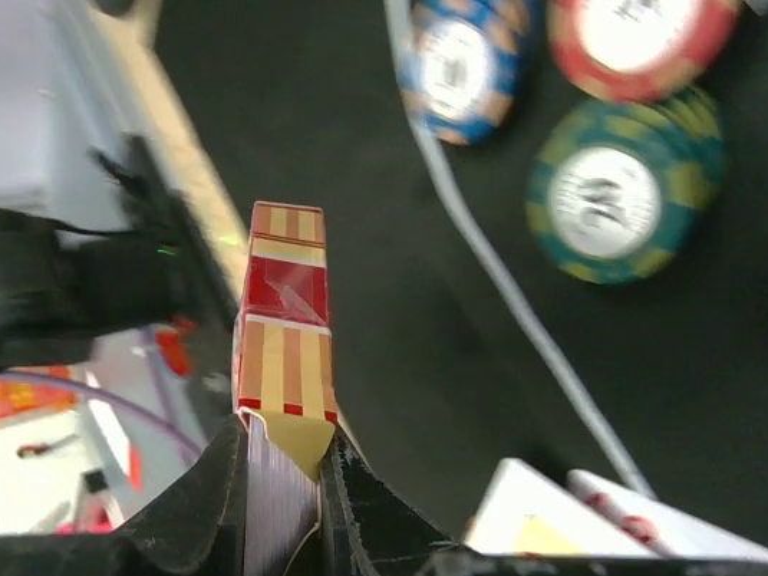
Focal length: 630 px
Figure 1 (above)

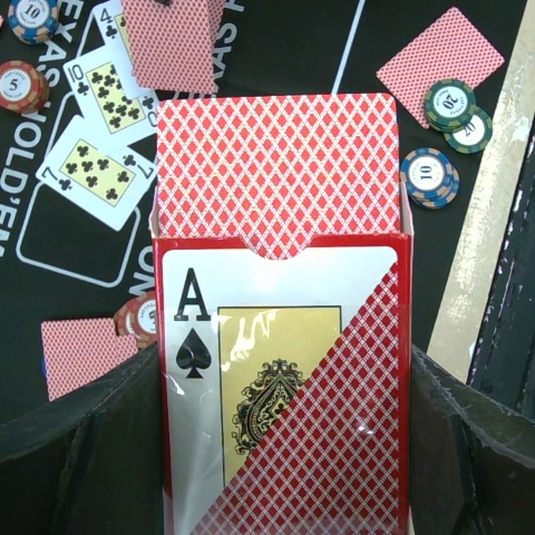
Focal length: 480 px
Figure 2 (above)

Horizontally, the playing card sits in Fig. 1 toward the right.
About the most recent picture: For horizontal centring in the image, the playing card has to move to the right.
